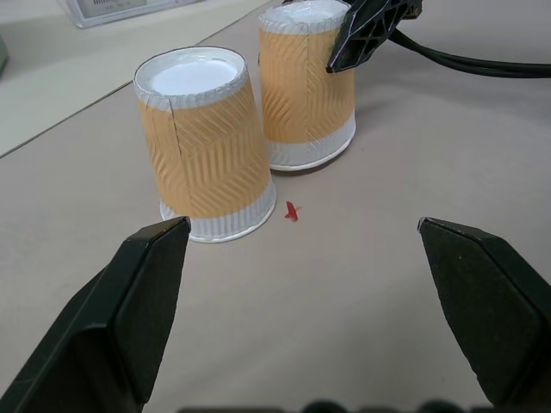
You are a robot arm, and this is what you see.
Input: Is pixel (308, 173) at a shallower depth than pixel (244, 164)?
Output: no
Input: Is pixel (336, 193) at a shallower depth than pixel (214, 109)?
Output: no
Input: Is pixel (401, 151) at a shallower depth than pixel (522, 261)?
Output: no
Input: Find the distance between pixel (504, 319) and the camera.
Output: 6.7 centimetres
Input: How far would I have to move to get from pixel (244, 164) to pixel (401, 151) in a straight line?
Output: 12.9 centimetres
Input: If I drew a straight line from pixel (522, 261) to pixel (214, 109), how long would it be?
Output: 13.2 centimetres
